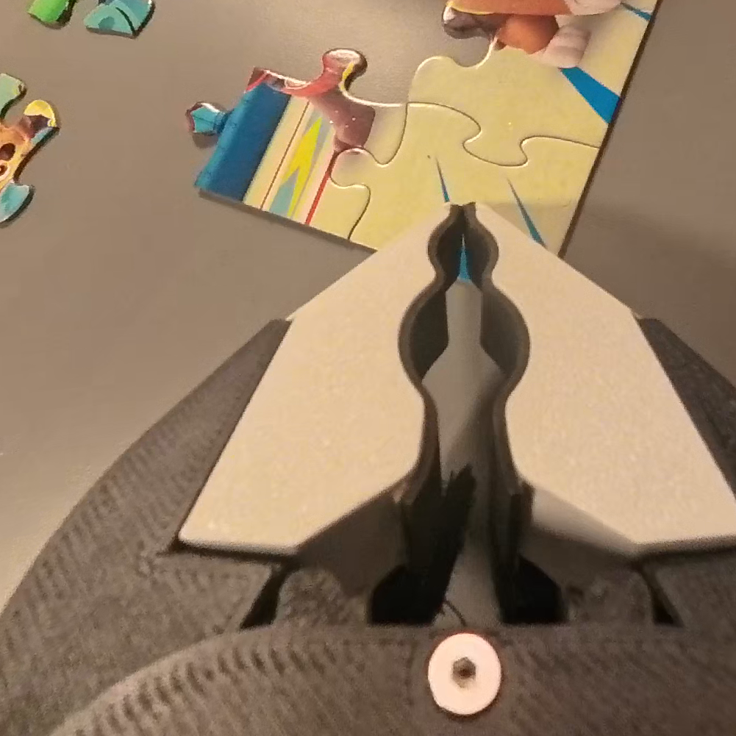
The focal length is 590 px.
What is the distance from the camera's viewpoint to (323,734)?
53 millimetres

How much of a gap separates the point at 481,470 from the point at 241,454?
0.251ft

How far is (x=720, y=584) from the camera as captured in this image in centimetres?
6.0

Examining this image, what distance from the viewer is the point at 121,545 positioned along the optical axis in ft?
0.241

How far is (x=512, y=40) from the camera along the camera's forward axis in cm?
15.3

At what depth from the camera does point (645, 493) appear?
0.068 metres

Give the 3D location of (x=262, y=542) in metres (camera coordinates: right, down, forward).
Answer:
(-0.010, 0.018, 0.071)

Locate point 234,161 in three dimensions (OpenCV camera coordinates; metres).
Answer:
(-0.040, -0.066, 0.186)

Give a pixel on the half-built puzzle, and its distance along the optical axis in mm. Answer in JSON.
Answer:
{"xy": [537, 130], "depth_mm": 146}

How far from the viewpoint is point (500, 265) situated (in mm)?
105

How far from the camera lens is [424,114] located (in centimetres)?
16.2

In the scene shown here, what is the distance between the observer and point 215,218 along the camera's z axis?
7.37 inches
